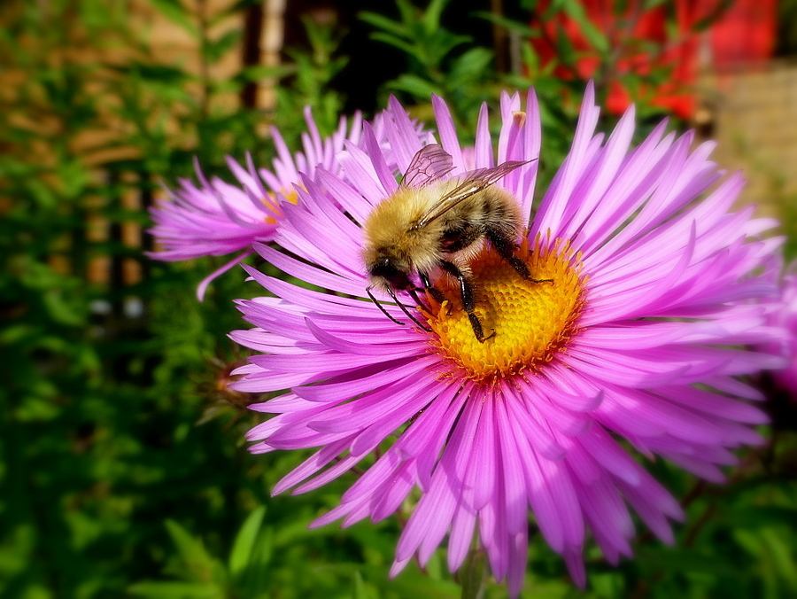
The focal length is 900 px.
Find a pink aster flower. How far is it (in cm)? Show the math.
Pixel: (242, 201)
Edge pixels: (151, 256), (378, 125)
Apparent span = √((378 − 151)² + (256 − 125)²) = 262 px
Actual span ≈ 2.5 cm
Distance from the camera = focal length × actual span / apparent span = 900 × 2.5 / 262 = 8.6 cm
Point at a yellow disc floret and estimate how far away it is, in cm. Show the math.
Pixel: (511, 313)
Edge pixels: (442, 353), (578, 272)
Apparent span = √((578 − 442)² + (353 − 272)²) = 158 px
Actual span ≈ 1.3 cm
Distance from the camera = focal length × actual span / apparent span = 900 × 1.3 / 158 = 7.4 cm
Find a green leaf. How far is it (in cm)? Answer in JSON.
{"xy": [245, 541], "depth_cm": 8.6}
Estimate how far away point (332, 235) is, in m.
0.08
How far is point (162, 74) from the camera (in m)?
0.12
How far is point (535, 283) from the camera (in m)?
0.08
